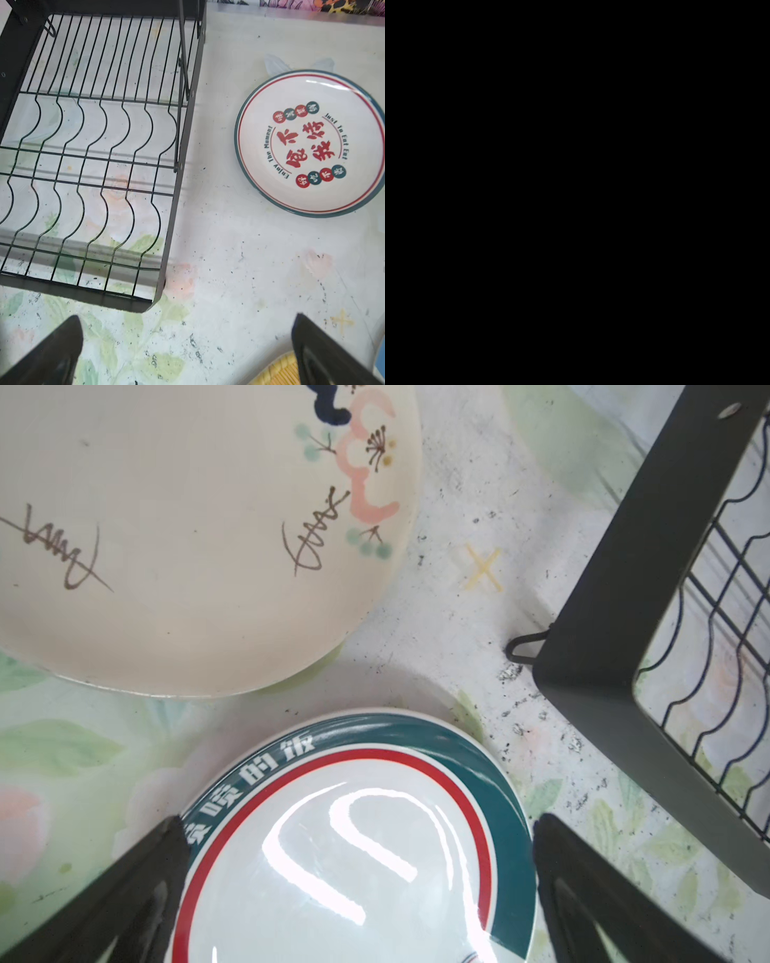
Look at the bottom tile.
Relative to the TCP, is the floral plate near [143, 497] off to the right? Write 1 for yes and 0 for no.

0

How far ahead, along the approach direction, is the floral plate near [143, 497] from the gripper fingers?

Looking down the gripper's axis, the fingertips are behind the floral plate near [143, 497] by 9.8 centimetres.

